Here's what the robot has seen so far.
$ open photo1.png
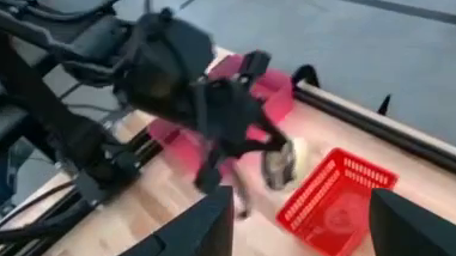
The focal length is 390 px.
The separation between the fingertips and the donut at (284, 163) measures 406 mm.
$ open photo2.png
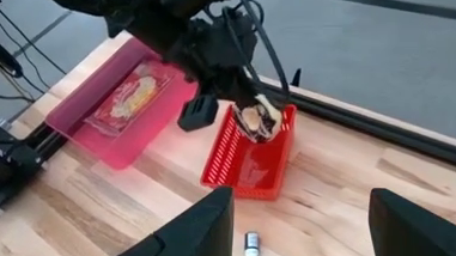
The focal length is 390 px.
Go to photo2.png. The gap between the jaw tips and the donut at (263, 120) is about 445 mm.
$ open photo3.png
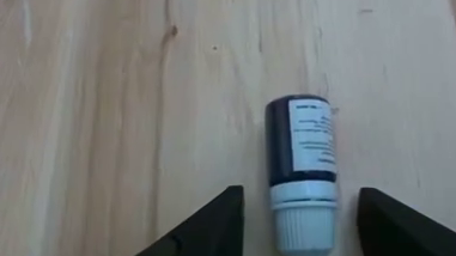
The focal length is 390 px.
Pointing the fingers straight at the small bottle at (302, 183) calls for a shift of 1 mm to the left and 10 mm up.
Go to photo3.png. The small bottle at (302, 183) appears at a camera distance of 99 mm.
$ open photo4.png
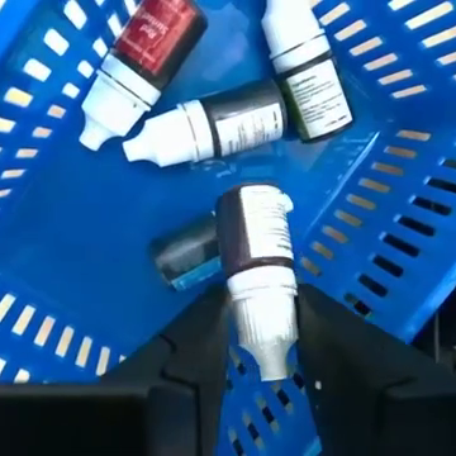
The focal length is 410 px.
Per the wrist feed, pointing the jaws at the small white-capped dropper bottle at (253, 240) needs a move up.
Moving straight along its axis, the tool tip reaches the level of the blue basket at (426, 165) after 28 mm.
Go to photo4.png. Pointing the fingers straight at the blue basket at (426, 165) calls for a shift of 51 mm to the right and 31 mm up.
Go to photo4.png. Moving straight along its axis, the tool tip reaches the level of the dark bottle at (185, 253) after 21 mm.
